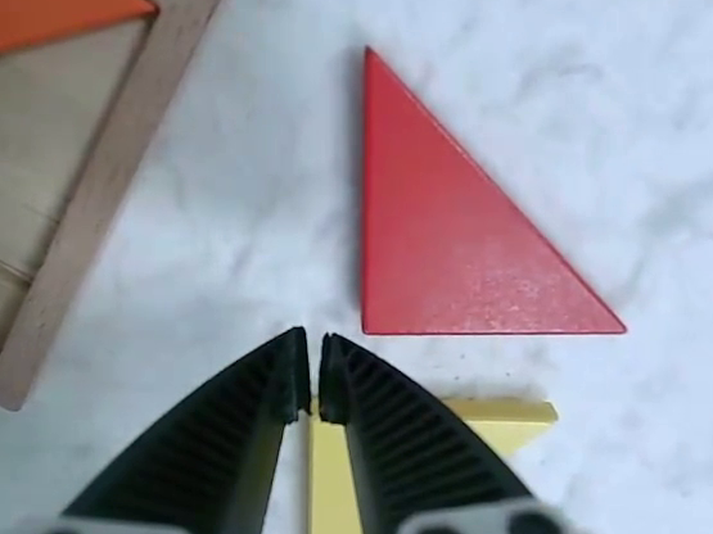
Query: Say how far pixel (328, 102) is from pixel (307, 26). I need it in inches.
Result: 0.6 inches
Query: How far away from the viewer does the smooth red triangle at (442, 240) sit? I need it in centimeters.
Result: 13.6 centimeters
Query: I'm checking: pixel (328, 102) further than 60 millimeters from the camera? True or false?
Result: true
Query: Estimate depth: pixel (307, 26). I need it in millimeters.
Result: 127 millimeters
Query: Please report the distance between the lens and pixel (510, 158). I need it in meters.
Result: 0.138 meters
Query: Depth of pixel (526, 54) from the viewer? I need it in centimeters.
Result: 12.9 centimeters
